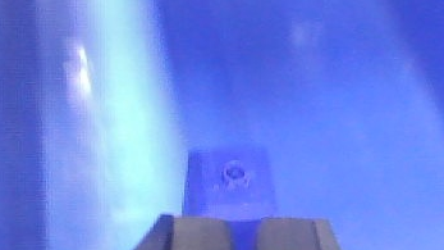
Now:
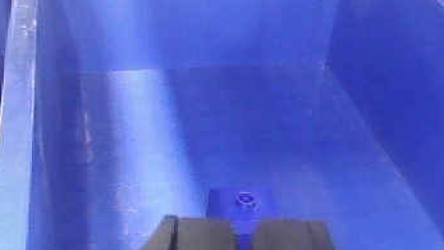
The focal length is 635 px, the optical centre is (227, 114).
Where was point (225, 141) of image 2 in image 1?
[209, 42]
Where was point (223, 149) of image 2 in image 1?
[206, 54]
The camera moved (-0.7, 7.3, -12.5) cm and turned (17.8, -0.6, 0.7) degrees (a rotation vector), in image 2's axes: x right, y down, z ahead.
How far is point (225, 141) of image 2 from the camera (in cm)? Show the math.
Same point in image 1: (209, 42)
Lens distortion: small
Corrected for the turn = (209, 42) rotated by (-17.8, 0.6, -0.7) degrees = (216, 241)
Disparity in y = 241 − 141 = 100 px
Pixels from centre = 241 − 114 = 127 px
Depth = (focal length × move down − pixels from centre × move ahead) / disparity = (635 × 7.3 − 127 × (-12.5)) / 100 = (4635.5 − (-1587.5)) / 100 = 6223 / 100 = 62.2 cm
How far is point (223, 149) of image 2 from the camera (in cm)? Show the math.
Same point in image 1: (206, 54)
Lens distortion: small
Corrected for the turn = (206, 54) rotated by (-17.8, 0.6, -0.7) degrees = (213, 254)
Disparity in y = 254 − 149 = 105 px
Pixels from centre = 254 − 114 = 140 px
Depth = (focal length × move down − pixels from centre × move ahead) / disparity = (635 × 7.3 − 140 × (-12.5)) / 105 = (4635.5 − (-1750)) / 105 = 6385.5 / 105 = 60.8 cm
